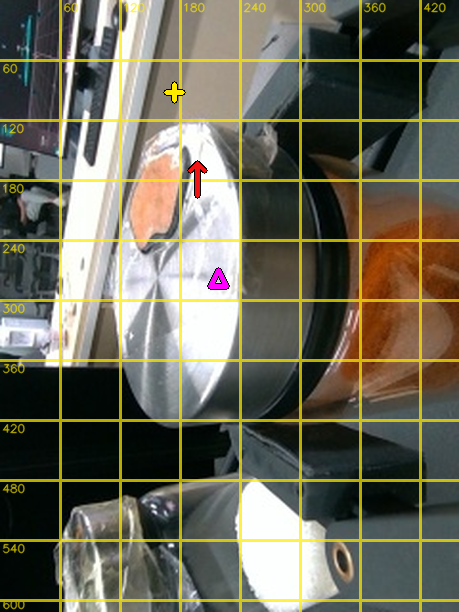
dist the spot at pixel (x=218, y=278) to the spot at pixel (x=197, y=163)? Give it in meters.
0.021 m
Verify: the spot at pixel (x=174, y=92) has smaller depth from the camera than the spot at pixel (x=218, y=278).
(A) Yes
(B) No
(B) No
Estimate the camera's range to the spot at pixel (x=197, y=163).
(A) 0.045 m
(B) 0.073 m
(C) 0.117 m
(B) 0.073 m
